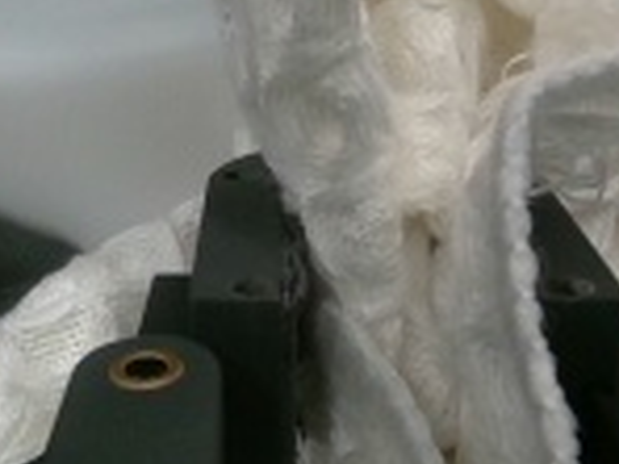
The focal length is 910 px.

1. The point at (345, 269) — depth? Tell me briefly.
0.086 m, roughly.
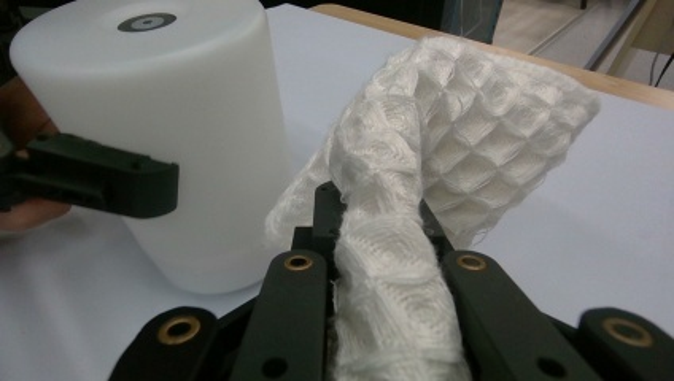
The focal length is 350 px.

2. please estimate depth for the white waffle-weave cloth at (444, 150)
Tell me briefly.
Somewhere near 0.124 m.
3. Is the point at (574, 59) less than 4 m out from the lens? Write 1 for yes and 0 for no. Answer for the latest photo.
1
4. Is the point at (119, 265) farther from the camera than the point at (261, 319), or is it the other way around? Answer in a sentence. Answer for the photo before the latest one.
My answer is the point at (119, 265).
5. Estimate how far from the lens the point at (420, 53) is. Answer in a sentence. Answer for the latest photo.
That's 0.115 m.
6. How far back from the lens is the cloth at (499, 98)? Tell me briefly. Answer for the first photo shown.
About 0.090 m.
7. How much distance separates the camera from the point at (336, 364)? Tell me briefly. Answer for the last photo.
Approximately 0.062 m.
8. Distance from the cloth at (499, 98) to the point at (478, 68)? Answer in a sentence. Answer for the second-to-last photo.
I'd say 0.004 m.
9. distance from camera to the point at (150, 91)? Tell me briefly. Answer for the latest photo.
Around 0.111 m.
